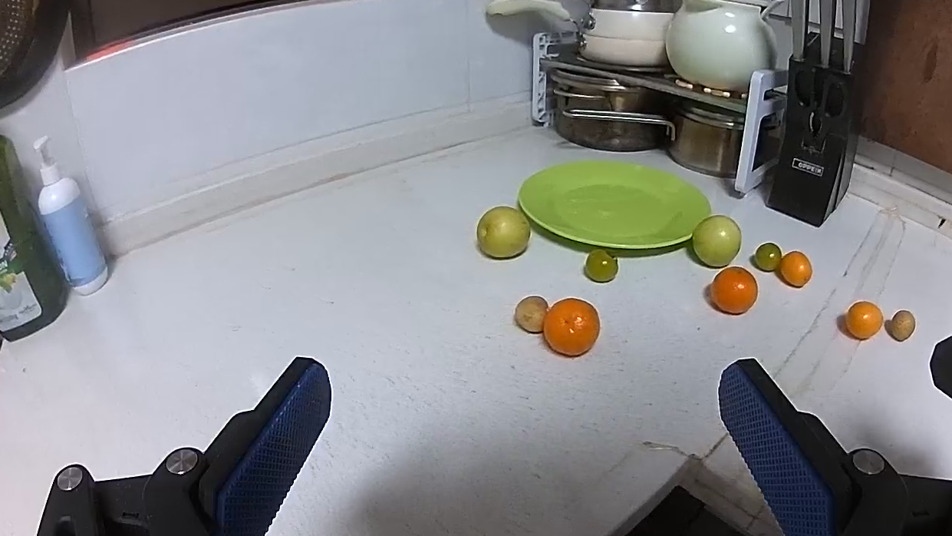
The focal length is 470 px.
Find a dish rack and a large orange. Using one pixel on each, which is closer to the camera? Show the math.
Dish rack: pixel (762, 109), depth ≈ 51.8 cm
Large orange: pixel (570, 324), depth ≈ 32.5 cm
Depths: 32.5 < 51.8
Closer: large orange
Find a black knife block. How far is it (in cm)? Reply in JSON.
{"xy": [813, 168], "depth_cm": 49.6}
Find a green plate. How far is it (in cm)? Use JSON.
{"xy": [600, 203], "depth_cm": 55.3}
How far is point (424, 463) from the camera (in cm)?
25.3
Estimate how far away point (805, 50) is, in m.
0.444
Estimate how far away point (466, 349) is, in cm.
34.2
